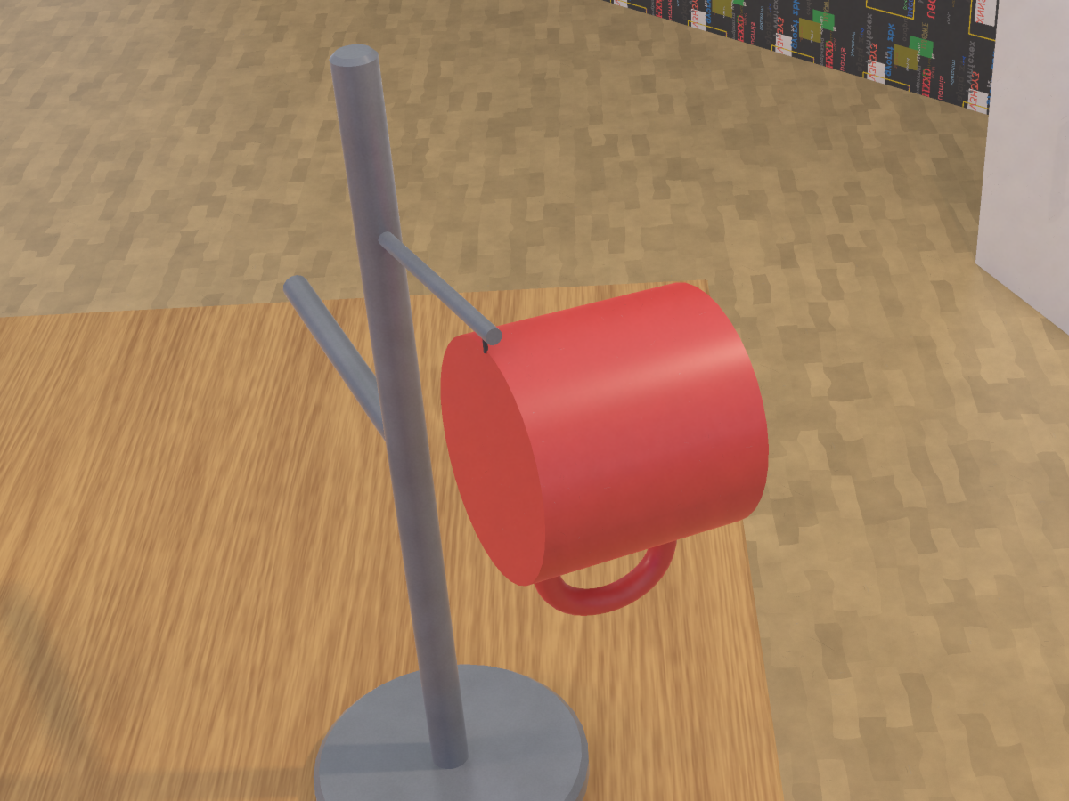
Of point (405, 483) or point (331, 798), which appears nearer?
point (405, 483)

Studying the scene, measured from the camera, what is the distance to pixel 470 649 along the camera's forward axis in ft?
2.724

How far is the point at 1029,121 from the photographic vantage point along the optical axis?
2.335 metres

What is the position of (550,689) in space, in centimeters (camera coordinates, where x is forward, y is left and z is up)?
(78.7, -0.8, -13.8)

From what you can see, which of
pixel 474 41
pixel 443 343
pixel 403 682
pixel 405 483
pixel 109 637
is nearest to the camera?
pixel 405 483

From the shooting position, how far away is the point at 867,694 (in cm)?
181.3

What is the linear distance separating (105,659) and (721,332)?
0.439 meters

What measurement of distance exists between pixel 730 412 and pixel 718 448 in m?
0.012

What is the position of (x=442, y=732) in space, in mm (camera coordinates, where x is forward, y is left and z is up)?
(732, 41, -148)

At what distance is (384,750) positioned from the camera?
757 mm

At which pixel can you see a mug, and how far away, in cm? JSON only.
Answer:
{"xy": [604, 439], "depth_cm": 51.9}

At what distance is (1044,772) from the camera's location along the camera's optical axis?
1.703 metres

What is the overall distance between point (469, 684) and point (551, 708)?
0.044m

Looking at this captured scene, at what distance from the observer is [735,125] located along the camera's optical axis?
9.995 feet

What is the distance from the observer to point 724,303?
252.4cm

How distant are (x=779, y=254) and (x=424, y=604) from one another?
6.624 feet

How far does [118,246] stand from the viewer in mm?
2817

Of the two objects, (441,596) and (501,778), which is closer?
(441,596)
